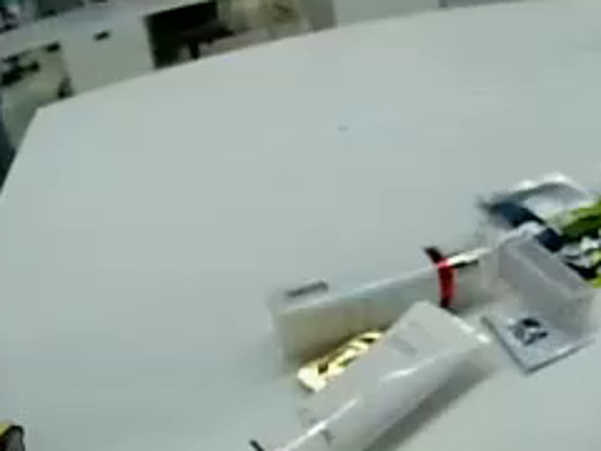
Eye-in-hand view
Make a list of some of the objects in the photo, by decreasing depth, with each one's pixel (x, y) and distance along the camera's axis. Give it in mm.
- white tube: [311, 319]; 349 mm
- gold packet: [314, 374]; 340 mm
- clear plastic box: [552, 289]; 339 mm

